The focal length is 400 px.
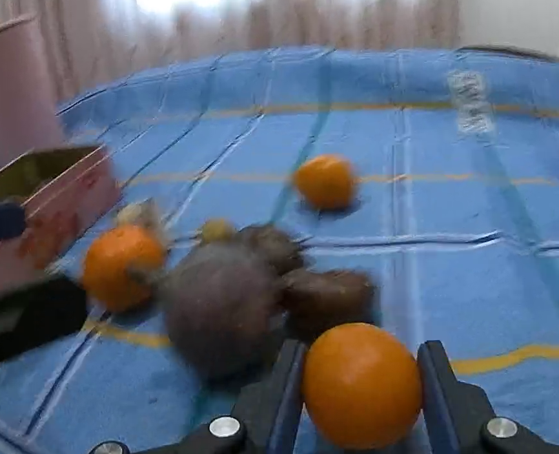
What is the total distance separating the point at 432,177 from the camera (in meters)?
0.262

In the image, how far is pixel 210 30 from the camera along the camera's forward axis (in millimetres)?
1272

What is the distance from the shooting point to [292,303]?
6.08 inches

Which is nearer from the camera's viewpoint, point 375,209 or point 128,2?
point 375,209

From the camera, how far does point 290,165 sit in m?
0.315

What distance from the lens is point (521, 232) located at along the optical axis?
192mm

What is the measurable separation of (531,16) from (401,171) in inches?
93.07

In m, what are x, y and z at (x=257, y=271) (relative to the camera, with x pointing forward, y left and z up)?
(0.144, 0.008, -0.016)

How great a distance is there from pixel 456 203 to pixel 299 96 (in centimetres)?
25.9

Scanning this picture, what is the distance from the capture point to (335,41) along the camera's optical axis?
5.274 ft

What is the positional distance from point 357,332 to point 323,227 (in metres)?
0.128

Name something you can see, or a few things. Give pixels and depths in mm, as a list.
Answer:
- orange (361, 385): 95 mm

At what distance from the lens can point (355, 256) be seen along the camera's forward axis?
20.3cm

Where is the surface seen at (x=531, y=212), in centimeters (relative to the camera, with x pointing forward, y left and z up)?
(20.8, -15.3, 1.1)

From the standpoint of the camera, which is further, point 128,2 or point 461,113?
point 128,2

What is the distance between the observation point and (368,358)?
9.9 centimetres

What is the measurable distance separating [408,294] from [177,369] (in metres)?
0.108

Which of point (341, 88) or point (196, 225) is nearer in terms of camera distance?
point (196, 225)
